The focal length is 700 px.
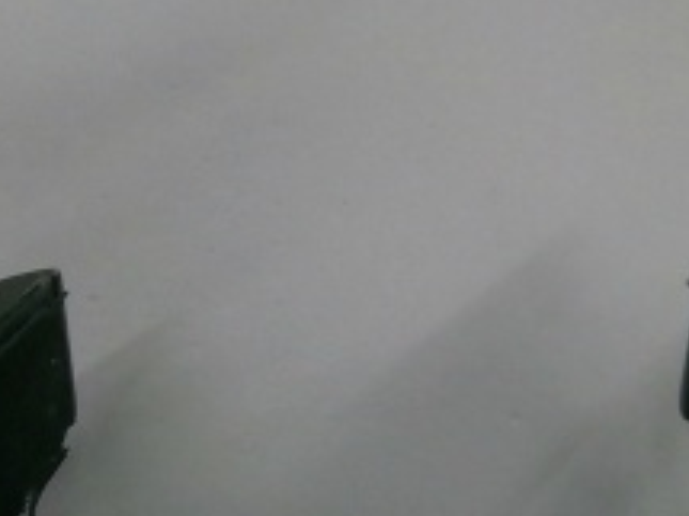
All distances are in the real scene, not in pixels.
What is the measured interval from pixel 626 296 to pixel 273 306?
6.4cm

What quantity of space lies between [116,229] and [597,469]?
9.2cm

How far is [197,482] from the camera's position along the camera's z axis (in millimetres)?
108

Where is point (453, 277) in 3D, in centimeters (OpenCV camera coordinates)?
(1.9, 0.3, 12.7)

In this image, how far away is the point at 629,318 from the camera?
5.00 inches

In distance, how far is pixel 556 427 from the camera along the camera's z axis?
0.385ft

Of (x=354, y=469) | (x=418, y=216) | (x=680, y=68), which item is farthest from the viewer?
(x=680, y=68)

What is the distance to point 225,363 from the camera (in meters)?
0.116

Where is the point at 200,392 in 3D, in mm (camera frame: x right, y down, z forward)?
(-24, 22, 114)

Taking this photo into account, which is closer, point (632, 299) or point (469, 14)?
point (632, 299)

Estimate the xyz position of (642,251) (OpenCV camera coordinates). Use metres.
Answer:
(0.055, -0.001, 0.133)

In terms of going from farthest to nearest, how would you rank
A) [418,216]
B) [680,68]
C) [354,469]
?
1. [680,68]
2. [418,216]
3. [354,469]

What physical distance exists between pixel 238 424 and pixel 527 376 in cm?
4.9

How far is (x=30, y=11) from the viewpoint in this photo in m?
0.144

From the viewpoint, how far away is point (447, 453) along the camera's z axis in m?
0.114

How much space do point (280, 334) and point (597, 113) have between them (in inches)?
3.18

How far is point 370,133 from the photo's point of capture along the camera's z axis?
0.455ft

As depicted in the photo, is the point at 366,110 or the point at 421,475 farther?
the point at 366,110

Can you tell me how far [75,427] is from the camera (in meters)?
0.110

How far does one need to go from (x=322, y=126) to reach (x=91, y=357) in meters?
0.062

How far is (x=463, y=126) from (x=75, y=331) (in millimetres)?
84

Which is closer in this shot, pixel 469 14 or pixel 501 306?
pixel 501 306

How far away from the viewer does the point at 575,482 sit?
11.4cm
